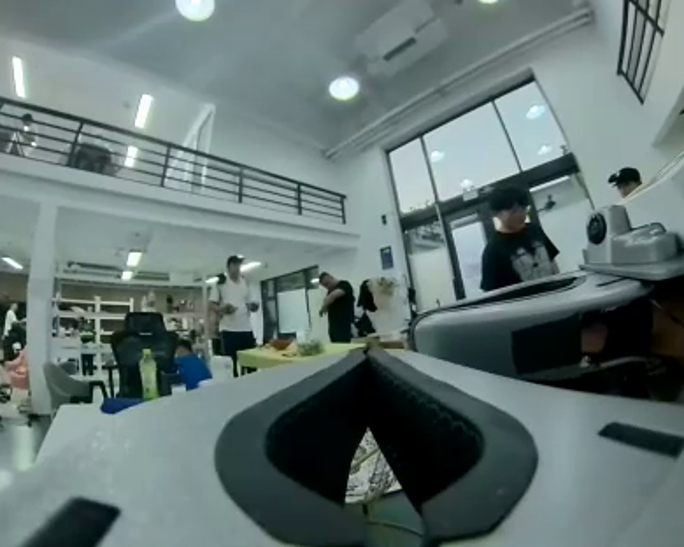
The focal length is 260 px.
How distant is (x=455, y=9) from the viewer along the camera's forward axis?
283.3cm

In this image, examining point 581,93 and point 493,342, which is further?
point 581,93

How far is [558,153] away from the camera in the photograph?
3.25m

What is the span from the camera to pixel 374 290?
17.409 feet

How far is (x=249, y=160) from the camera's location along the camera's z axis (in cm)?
452.1

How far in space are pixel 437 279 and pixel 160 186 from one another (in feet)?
16.11

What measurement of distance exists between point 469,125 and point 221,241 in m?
5.01

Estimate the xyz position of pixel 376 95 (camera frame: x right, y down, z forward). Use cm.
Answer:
(70.0, -374.3, 477.3)

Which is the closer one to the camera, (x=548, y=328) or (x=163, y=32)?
(x=548, y=328)

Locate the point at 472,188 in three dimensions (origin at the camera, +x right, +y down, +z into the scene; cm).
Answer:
(238.4, -149.0, 432.0)

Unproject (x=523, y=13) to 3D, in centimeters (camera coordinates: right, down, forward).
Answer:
(315.2, -435.5, 259.2)

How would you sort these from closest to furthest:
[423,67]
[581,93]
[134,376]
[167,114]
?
[134,376] → [581,93] → [423,67] → [167,114]

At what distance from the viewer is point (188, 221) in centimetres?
338.1

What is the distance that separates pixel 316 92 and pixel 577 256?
561.3 centimetres

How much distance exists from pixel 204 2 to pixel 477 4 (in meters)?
4.30

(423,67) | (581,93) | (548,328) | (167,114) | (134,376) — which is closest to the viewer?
(548,328)

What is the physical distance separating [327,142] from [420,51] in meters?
3.05

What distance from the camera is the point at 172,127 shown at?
16.435 feet

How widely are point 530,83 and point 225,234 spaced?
594.9 centimetres

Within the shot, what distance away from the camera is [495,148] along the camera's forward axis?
13.021 ft

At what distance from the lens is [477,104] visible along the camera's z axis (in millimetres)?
4050

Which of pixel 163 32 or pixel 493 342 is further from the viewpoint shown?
pixel 163 32

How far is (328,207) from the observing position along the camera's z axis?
560.0cm
